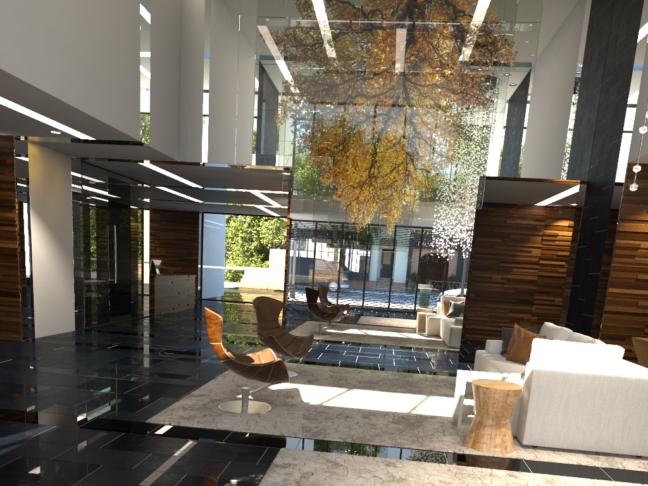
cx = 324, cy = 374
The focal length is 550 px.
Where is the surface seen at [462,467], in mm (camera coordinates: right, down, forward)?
(982, 662, 3874)

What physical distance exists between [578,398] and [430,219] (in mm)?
4742

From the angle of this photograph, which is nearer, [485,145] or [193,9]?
[485,145]

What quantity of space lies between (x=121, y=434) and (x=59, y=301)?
5605mm

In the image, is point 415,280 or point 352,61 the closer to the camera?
point 352,61

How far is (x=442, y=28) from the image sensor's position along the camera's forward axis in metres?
6.94

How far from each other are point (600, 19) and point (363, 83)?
3.48m

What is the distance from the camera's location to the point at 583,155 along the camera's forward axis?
785 centimetres

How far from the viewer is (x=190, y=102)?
834 centimetres

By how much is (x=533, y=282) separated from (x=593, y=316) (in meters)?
4.03

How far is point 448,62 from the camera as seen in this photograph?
6996 mm

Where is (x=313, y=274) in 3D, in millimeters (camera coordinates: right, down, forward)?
(-165, -1565, 8615)

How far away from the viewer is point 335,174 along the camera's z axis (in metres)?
7.41

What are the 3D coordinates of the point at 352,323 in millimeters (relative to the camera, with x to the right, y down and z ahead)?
(448, -802, 8686)

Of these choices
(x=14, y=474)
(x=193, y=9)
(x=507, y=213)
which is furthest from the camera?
(x=507, y=213)

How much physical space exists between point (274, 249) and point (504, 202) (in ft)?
28.5

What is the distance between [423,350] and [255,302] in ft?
10.4

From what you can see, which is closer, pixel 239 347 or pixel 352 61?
pixel 352 61

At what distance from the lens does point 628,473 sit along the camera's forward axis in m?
4.01

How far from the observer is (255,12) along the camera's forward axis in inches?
315

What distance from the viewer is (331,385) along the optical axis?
6.28 m

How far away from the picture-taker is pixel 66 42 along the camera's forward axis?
215 inches

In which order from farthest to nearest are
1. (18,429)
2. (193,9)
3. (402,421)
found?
(193,9)
(402,421)
(18,429)
